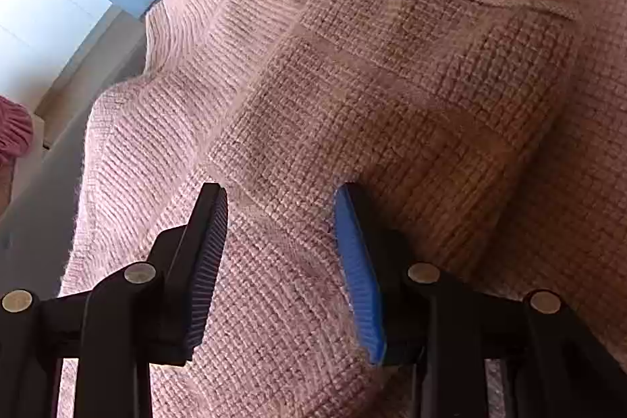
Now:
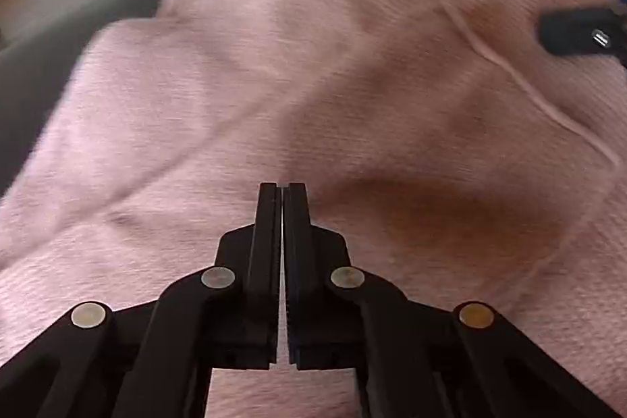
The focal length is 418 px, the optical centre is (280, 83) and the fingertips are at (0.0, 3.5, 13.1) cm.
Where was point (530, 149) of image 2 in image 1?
[470, 42]
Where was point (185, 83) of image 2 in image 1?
[170, 120]
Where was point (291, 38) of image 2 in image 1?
[243, 43]
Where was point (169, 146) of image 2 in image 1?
[171, 178]
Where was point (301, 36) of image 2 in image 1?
[250, 38]
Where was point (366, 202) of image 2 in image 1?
[332, 158]
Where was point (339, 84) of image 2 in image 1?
[284, 64]
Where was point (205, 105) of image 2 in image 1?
[190, 131]
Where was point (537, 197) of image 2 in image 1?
[490, 84]
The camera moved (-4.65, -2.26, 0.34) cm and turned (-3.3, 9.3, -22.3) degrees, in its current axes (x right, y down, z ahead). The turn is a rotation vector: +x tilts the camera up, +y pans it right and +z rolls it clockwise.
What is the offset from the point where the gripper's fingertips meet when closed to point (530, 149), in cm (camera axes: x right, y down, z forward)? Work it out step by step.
Match in image 1: (470, 42)
Lens distortion: too large to triangulate
Depth ≈ 13.3 cm
Right of the camera ≈ 9.3 cm
Down from the camera ≈ 2.4 cm
From the fingertips = (right, down, depth) − fingertips = (9.3, 2.4, 13.3) − (0.0, 3.5, 13.1) = (9.3, -1.1, 0.2) cm
Would the fingertips close on that exact spot? no
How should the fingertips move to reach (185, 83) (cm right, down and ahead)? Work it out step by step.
Match in image 1: (170, 120)
Lens distortion: small
Corrected for the turn = (170, 120) rotated by (3.3, -9.3, 22.3) degrees = (94, 37)
Parallax in x = 94 − 185 = -91 px
Pixels from centre = 94 − 280 = -186 px
Depth = (focal length × move right − pixels from centre × move ahead) ÷ parallax = (418 × (-4.65) − (-186) × 0.34) ÷ (-91) = (-1943.7 − (-63.24)) ÷ (-91) = -1880.46 ÷ (-91) = 20.7 cm
Right of the camera = (x − centre x) × depth ÷ focal length = (185 − 280) × 20.7 ÷ 418 = -4.7 cm
Down from the camera = (y − centre y) × depth ÷ focal length = (83 − 83) × 20.7 ÷ 418 = 0.0 cm
From the fingertips = (right, down, depth) − fingertips = (-4.7, 0.0, 20.7) − (0.0, 3.5, 13.1) = (-4.7, -3.5, 7.6) cm
Would the fingertips close on that exact spot? no
